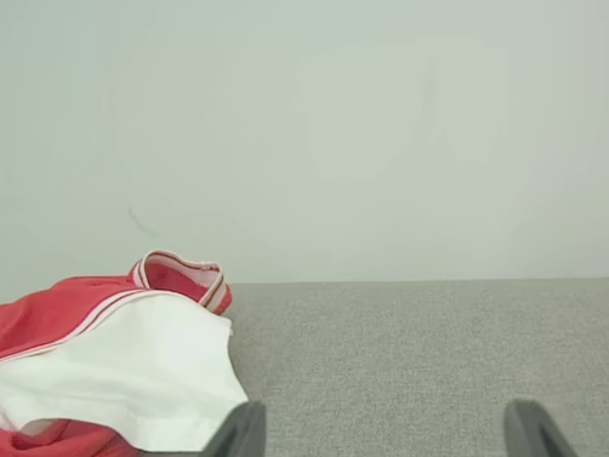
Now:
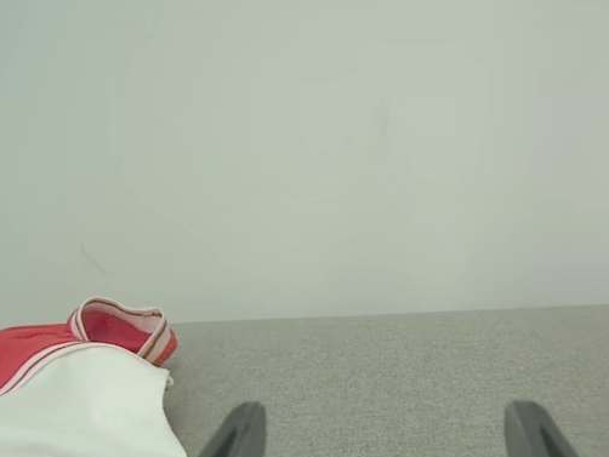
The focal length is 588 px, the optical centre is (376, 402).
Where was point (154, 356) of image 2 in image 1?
[213, 307]
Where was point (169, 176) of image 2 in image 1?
[218, 139]
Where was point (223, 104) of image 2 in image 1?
[274, 68]
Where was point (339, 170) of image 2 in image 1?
[386, 136]
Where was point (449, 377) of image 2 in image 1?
[499, 337]
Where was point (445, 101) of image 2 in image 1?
[496, 68]
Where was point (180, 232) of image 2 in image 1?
[226, 195]
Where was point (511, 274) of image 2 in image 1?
[553, 246]
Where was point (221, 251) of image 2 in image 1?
[266, 216]
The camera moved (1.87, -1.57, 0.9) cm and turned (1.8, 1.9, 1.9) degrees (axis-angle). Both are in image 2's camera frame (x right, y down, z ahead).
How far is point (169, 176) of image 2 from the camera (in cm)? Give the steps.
Match in image 1: (218, 139)
Lens distortion: small
With the camera's turn undone = (218, 139) rotated by (-1.8, -1.9, -1.9) degrees = (191, 164)
Parallax in x = 191 - 169 = 22 px
Pixels from centre = 191 - 376 = -185 px
Depth = (focal length * move right - pixels from centre * move ahead) / parallax = (588 * 1.87 - (-185) * 0.9) / 22 = (1099.56 - (-166.5)) / 22 = 1266.06 / 22 = 57.5 cm
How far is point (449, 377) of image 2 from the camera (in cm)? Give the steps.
Match in image 1: (499, 337)
Lens distortion: small
With the camera's turn undone = (499, 337) rotated by (-1.8, -1.9, -1.9) degrees = (477, 352)
Parallax in x = 477 - 449 = 28 px
Pixels from centre = 477 - 376 = 101 px
Depth = (focal length * move right - pixels from centre * move ahead) / parallax = (588 * 1.87 - 101 * 0.9) / 28 = (1099.56 - 90.9) / 28 = 1008.66 / 28 = 36.0 cm
